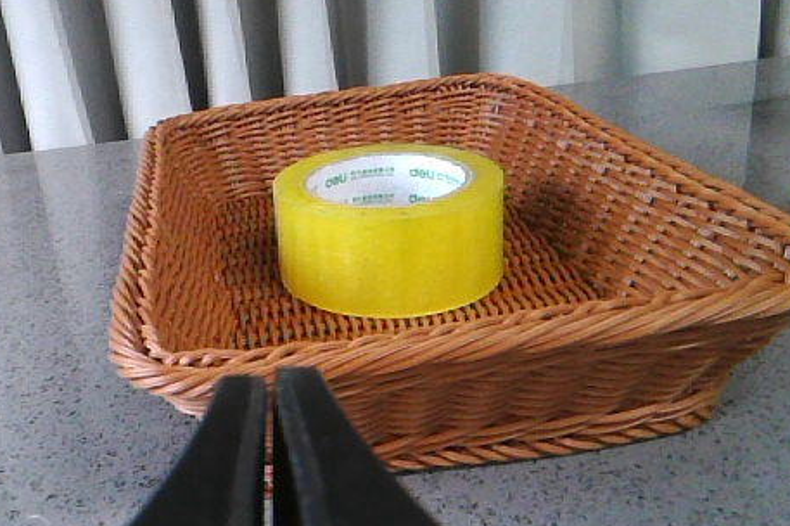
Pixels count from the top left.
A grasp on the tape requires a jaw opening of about 10.2cm.
